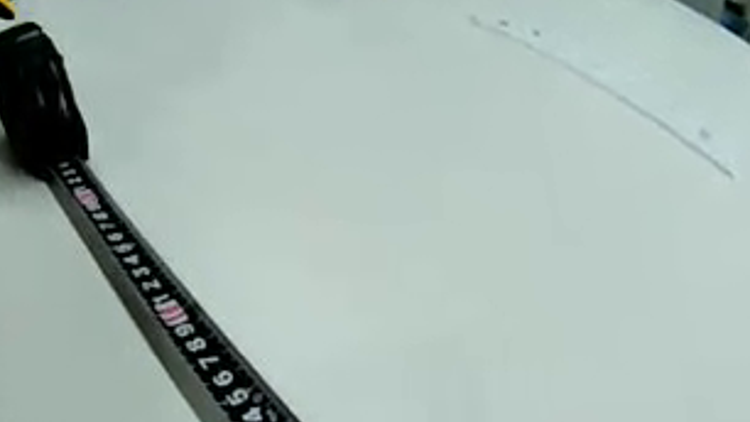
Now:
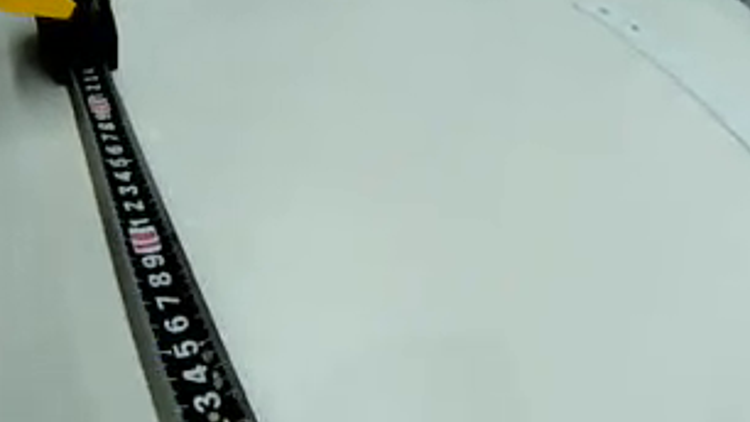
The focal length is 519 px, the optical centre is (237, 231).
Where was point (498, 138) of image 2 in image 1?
[438, 163]
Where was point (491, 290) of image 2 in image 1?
[462, 292]
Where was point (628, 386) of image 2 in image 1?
[591, 342]
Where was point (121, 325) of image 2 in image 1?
[168, 385]
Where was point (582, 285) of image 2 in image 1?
[534, 271]
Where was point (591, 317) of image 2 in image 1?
[548, 295]
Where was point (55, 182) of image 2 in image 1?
[65, 273]
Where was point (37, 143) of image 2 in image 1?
[35, 238]
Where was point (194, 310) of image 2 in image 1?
[234, 364]
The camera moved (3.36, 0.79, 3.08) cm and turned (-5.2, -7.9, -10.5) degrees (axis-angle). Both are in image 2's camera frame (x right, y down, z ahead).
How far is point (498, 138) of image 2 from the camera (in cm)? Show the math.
Same point in image 1: (438, 163)
Lens distortion: too large to triangulate
Depth ≈ 24.6 cm
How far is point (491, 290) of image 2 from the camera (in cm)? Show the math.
Same point in image 1: (462, 292)
Lens distortion: too large to triangulate
Depth ≈ 18.8 cm
